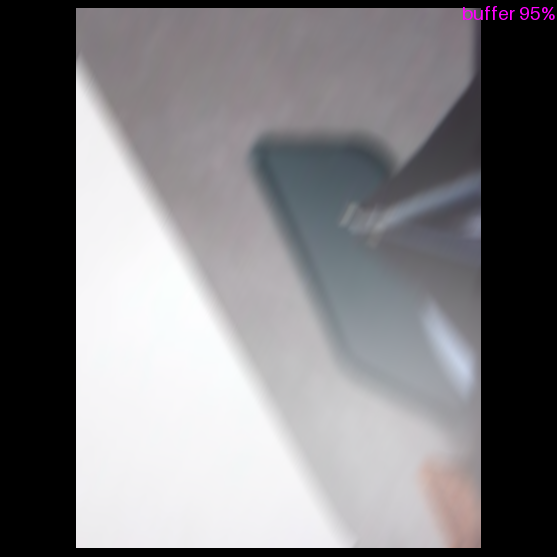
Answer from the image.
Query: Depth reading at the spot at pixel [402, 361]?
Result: 0.476 meters
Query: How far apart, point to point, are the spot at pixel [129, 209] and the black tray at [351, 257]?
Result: 0.438 meters
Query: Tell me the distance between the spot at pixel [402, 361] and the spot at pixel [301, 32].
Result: 0.285 meters
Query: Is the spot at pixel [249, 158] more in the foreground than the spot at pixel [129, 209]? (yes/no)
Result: Yes
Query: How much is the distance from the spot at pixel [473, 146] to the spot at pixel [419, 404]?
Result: 0.447 meters
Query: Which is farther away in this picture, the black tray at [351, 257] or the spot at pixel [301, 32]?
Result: The black tray at [351, 257]
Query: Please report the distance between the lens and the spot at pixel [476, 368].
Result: 0.059 meters
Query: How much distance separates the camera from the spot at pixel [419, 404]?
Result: 0.495 meters
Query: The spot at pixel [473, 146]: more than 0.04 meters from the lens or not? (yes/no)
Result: Yes
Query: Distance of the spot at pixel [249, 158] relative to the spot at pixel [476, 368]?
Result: 0.433 meters
